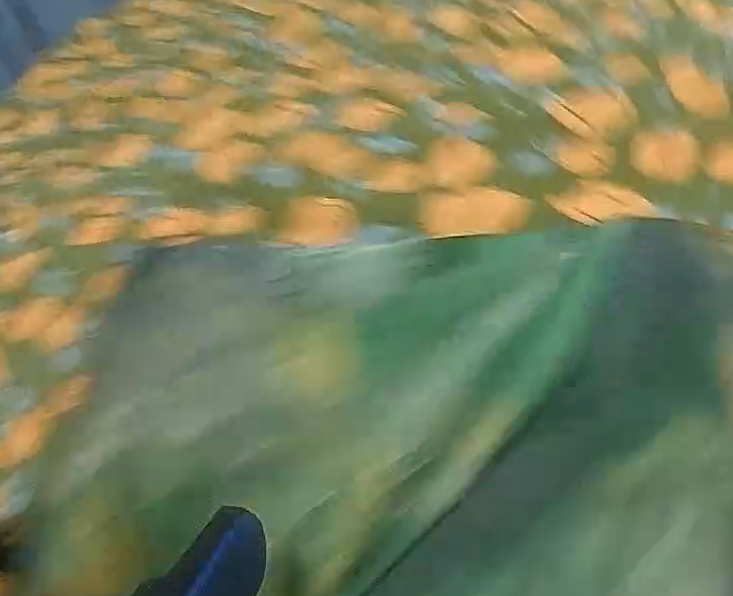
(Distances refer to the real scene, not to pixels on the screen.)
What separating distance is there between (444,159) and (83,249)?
0.276 m

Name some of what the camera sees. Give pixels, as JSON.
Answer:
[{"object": "cloth", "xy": [497, 451]}]

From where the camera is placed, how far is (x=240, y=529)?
4.32 inches

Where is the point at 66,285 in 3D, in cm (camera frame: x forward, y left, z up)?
(40.8, 22.1, 1.2)

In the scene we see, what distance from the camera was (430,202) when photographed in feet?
1.111

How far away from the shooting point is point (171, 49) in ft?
2.286

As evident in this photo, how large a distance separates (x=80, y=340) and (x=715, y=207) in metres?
0.382

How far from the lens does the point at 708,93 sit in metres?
0.352

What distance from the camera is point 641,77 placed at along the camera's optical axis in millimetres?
381

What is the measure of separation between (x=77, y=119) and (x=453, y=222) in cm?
53.9

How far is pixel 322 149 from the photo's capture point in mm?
410

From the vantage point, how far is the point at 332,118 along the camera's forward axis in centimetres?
43.8

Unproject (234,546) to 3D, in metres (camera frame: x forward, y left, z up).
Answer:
(0.105, 0.026, -0.045)

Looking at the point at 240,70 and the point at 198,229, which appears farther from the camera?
the point at 240,70

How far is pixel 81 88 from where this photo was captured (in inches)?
28.58

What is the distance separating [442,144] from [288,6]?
41.5 cm

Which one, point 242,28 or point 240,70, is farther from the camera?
point 242,28

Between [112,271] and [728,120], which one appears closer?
[728,120]
